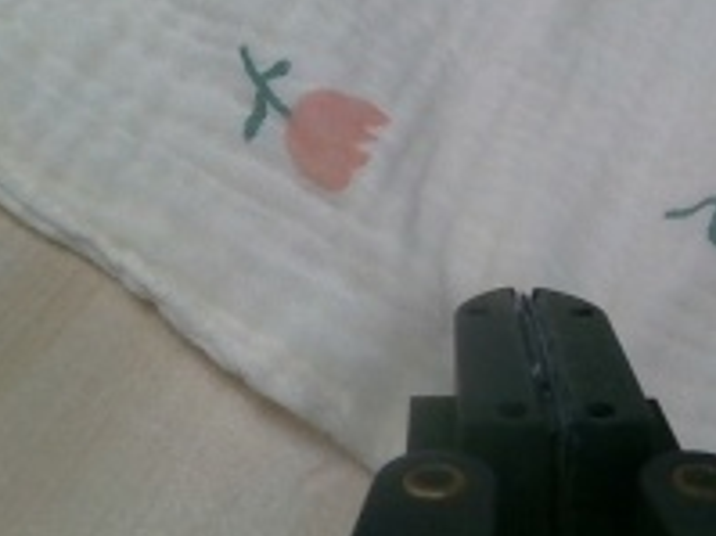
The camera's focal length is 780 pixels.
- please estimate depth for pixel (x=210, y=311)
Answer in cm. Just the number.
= 12.0
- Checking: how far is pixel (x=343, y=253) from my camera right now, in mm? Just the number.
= 126
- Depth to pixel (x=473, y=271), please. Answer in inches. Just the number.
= 5.0
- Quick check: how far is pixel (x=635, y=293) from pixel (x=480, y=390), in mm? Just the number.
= 44
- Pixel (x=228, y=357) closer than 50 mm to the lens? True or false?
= False.
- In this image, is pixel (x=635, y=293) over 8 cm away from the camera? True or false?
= True.
